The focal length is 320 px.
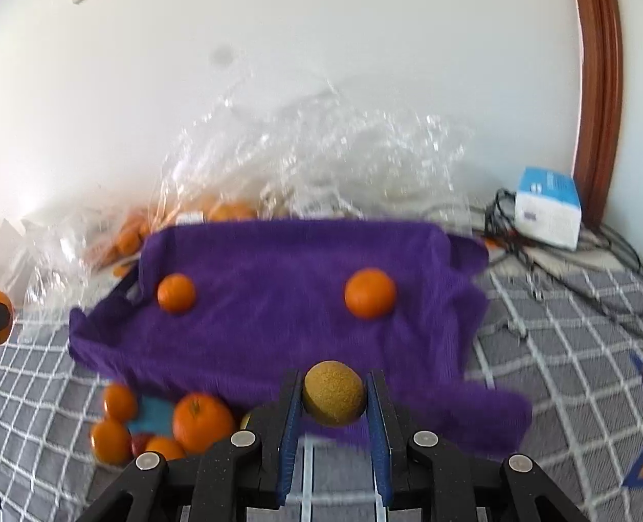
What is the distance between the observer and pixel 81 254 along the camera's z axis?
1.154 feet

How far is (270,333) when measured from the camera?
0.250m

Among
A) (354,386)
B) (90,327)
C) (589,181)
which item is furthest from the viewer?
(589,181)

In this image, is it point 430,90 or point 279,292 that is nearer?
point 279,292

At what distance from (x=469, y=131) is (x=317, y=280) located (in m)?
0.273

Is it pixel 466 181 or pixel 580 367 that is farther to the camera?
pixel 466 181

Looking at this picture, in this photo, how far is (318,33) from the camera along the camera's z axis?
0.355 meters

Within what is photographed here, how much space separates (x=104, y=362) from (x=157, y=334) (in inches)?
2.47

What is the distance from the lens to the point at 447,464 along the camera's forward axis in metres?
0.059

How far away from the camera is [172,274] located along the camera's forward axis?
0.345 meters

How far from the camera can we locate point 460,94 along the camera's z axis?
383 millimetres

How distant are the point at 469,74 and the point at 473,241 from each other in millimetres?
273

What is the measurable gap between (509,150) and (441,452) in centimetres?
49.7

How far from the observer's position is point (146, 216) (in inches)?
17.76

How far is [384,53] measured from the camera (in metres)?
0.364

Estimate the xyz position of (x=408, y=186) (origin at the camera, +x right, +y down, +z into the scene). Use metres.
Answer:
(0.112, -0.099, 0.391)

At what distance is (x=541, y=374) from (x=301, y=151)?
37.1cm

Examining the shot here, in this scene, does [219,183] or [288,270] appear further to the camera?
[219,183]

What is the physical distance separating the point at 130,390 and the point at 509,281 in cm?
35.0

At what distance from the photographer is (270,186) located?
0.418 meters

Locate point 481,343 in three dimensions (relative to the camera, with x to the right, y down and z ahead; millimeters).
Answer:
(122, 61, 213)

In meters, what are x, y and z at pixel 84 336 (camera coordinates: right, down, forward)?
(-0.230, 0.063, 0.234)

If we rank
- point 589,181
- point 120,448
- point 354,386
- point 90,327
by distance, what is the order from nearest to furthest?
1. point 354,386
2. point 120,448
3. point 90,327
4. point 589,181
